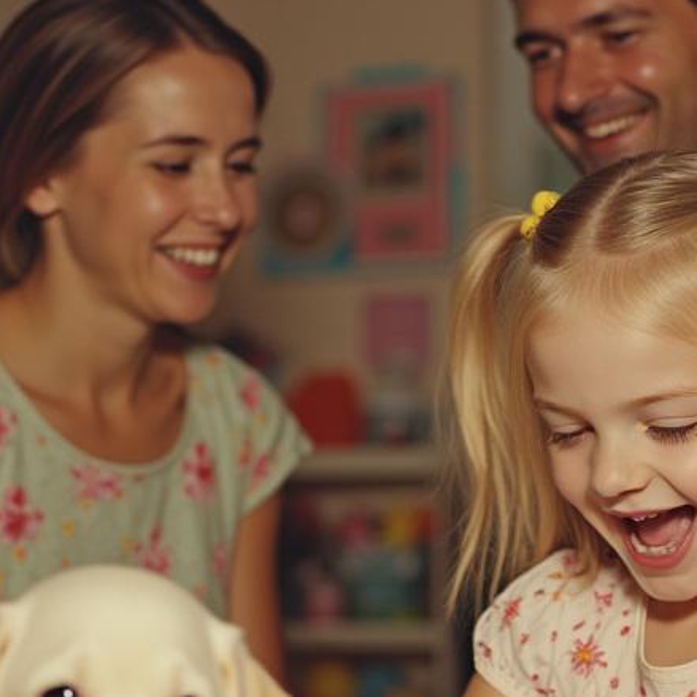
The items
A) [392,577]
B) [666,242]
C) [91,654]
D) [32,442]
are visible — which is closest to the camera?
[91,654]

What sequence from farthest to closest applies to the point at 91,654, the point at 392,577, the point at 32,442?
1. the point at 392,577
2. the point at 32,442
3. the point at 91,654

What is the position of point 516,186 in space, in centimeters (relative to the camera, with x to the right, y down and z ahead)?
(38, -36, 399)

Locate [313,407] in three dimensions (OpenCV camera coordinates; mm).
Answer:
(-77, 132, 3954)

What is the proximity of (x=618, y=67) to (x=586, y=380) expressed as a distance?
0.72m

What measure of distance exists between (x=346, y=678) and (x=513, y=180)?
3.85 ft

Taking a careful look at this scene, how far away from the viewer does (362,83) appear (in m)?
4.12

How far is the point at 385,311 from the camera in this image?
407cm

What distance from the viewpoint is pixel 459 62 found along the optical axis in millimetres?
4022

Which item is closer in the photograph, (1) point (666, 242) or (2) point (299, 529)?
(1) point (666, 242)

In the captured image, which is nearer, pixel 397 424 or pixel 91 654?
pixel 91 654

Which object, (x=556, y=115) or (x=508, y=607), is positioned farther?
(x=556, y=115)

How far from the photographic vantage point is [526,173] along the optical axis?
4.01 metres

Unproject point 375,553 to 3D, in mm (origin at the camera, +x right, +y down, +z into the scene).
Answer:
(58, 439, 3774)

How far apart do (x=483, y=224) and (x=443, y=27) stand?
2.85 m

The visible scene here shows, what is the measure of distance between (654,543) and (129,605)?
0.55 metres

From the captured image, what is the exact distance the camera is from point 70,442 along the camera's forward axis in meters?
1.68

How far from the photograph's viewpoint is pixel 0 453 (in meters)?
1.63

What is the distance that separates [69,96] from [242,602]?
54 centimetres

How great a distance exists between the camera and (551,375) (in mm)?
1096

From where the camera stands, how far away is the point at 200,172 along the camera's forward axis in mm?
1644

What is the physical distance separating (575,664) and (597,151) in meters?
0.64

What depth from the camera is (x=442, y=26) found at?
4061 millimetres
